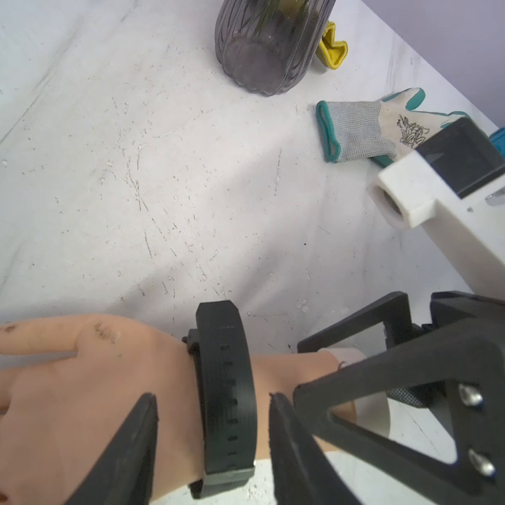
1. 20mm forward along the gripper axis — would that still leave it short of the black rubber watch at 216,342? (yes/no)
yes
